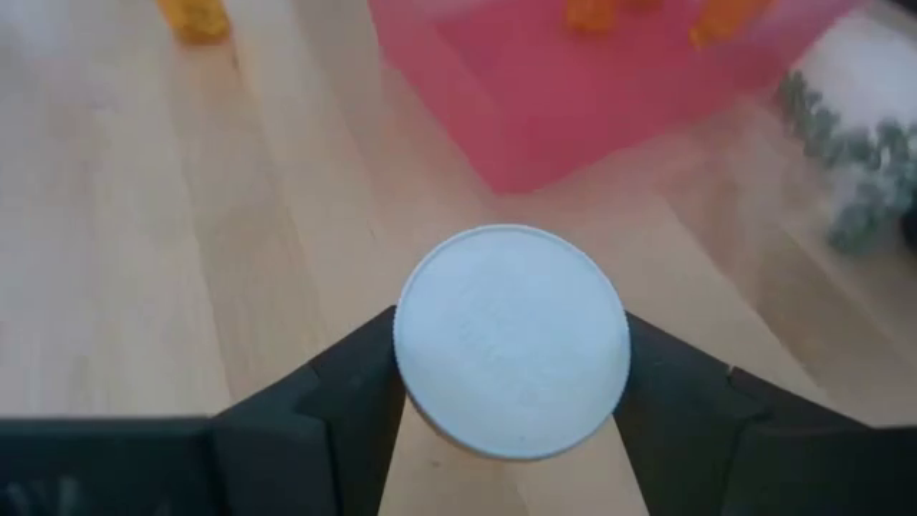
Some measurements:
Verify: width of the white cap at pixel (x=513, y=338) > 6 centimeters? no
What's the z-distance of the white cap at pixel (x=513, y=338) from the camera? 89 millimeters, roughly.
